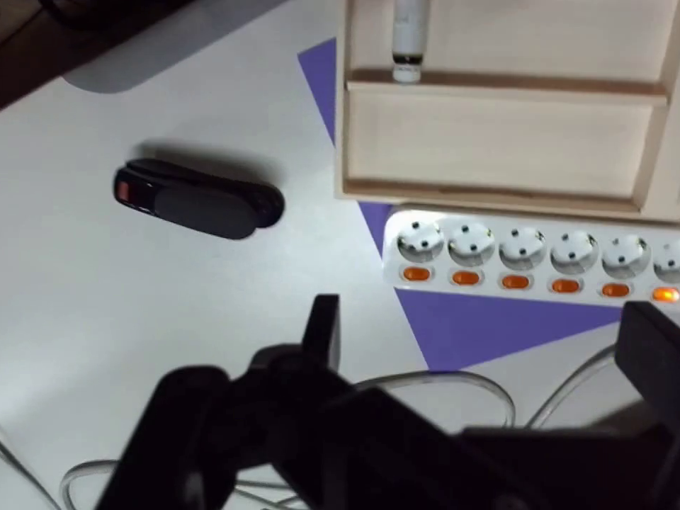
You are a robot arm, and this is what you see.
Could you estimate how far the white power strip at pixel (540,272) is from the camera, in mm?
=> I'd say 429 mm.
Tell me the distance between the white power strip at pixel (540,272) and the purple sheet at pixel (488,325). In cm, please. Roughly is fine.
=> I get 9 cm.
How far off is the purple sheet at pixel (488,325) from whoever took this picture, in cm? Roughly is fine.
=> Roughly 50 cm from the viewpoint.
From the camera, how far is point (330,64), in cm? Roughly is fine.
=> Maybe 41 cm.
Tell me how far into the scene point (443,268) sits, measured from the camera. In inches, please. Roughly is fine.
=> The camera is 17 in from point (443,268).
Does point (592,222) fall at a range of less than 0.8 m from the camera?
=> yep
